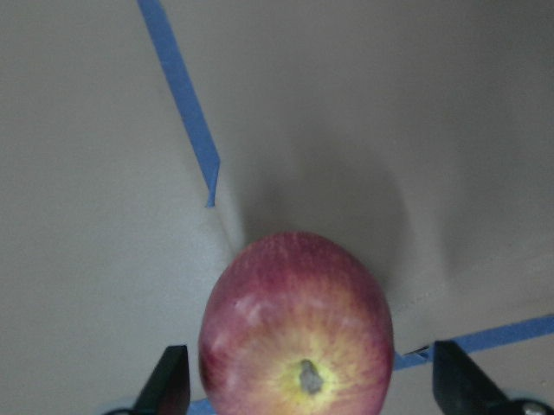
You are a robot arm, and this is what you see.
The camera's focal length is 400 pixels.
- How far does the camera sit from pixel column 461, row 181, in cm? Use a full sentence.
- From the lens, pixel column 461, row 181 is about 16.8 cm away.
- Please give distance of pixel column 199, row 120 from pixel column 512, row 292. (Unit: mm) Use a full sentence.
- The distance separating pixel column 199, row 120 and pixel column 512, row 292 is roughly 156 mm.
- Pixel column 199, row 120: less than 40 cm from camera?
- Yes.
